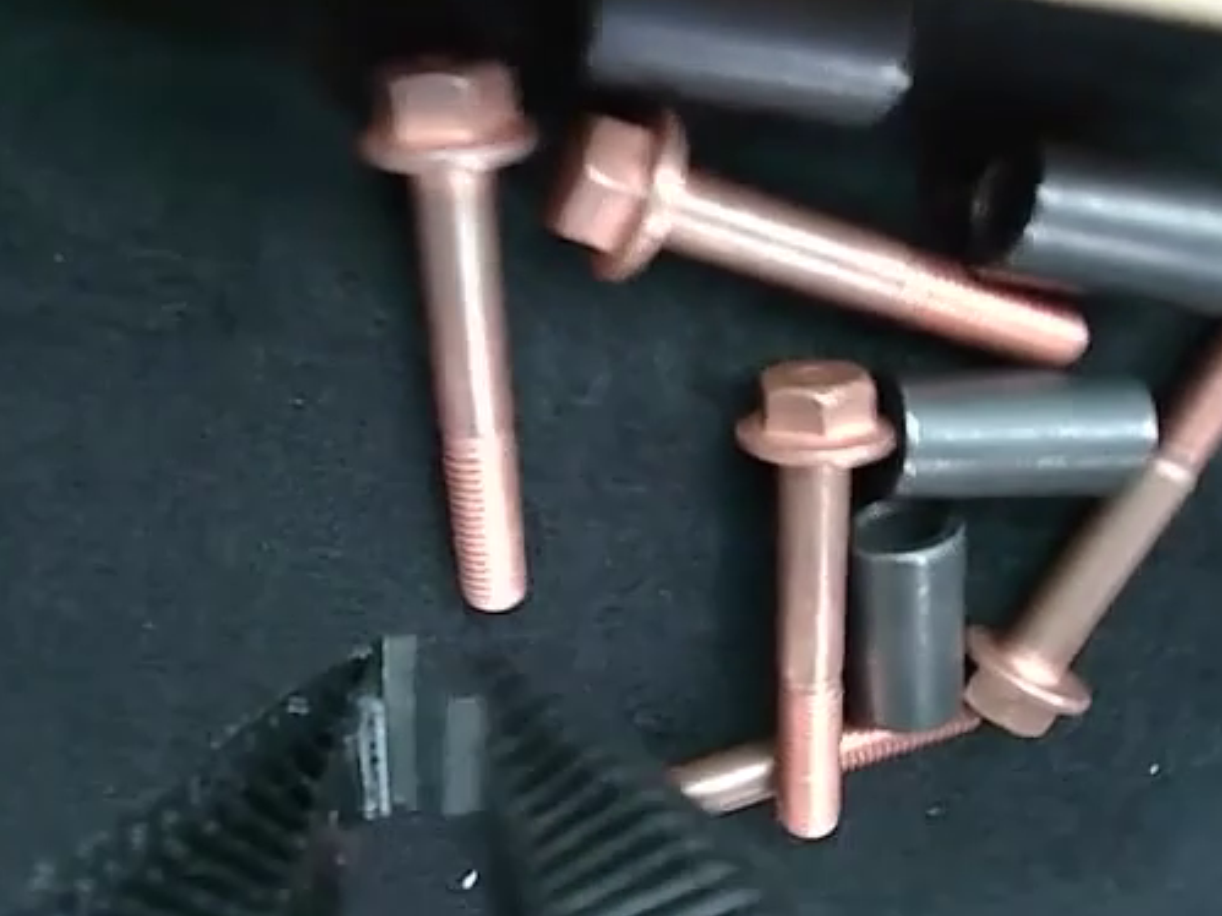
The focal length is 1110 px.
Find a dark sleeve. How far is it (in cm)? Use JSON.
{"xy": [909, 618], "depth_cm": 15.4}
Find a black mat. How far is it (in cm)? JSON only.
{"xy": [37, 439], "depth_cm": 14.4}
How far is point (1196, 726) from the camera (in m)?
0.176
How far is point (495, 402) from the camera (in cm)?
14.3
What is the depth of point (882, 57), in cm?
11.6
